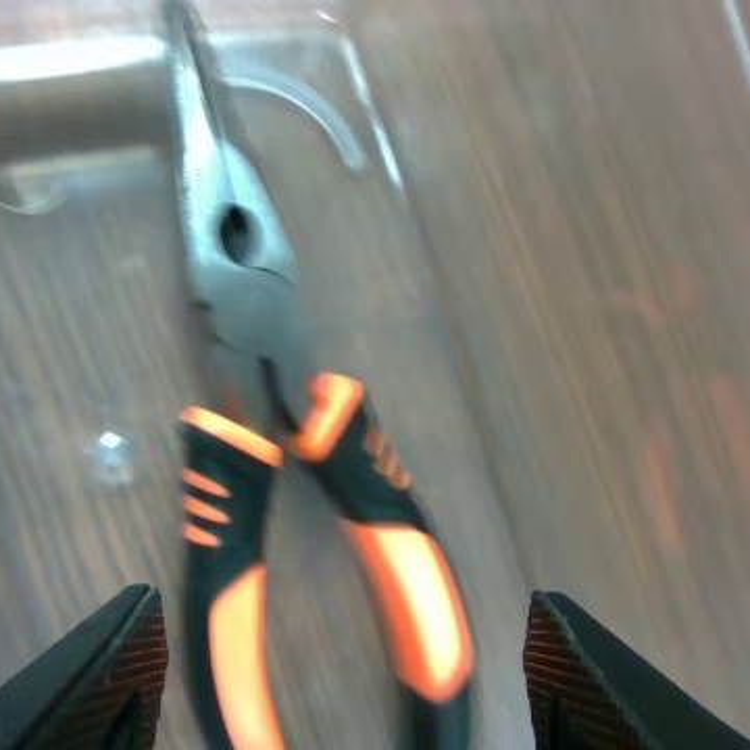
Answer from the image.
Please find the distance between the pliers at (278, 398) and the gripper's fingertips.
(1) 5.6 centimetres
(2) 8.5 centimetres
1

